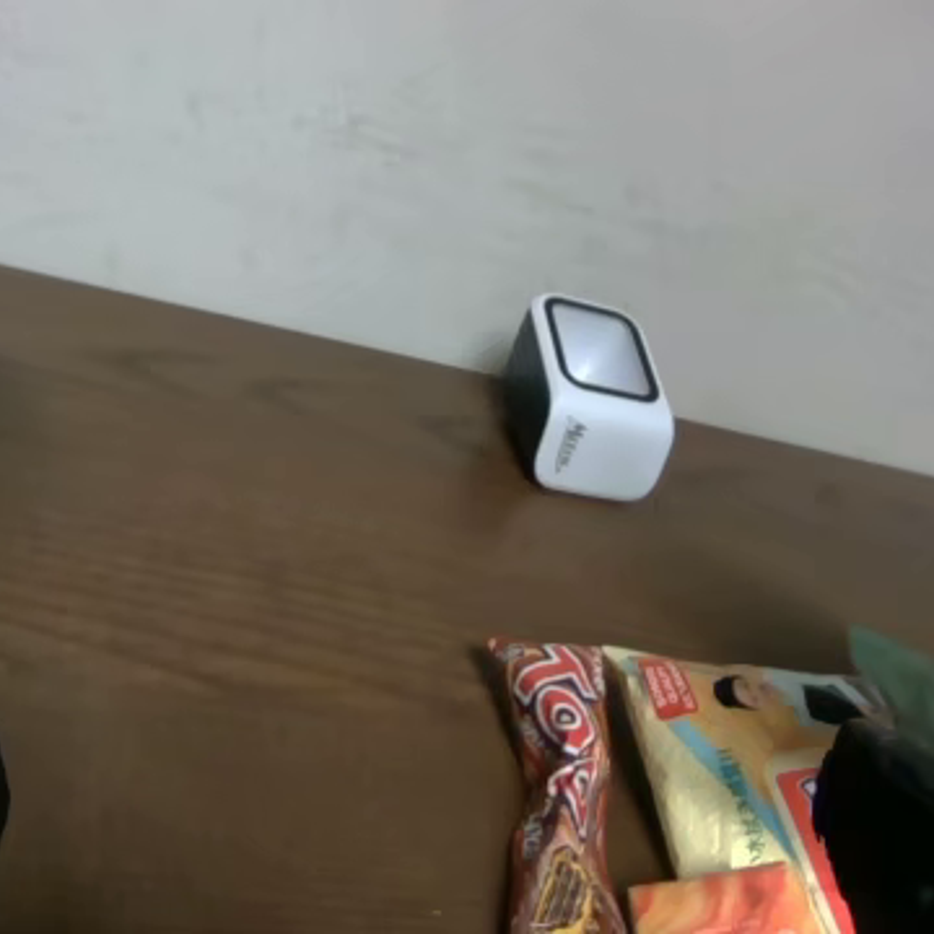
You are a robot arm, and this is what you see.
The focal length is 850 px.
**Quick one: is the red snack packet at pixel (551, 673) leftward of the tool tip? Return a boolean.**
false

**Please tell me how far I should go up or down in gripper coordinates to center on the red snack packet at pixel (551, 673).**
down 0.147 m

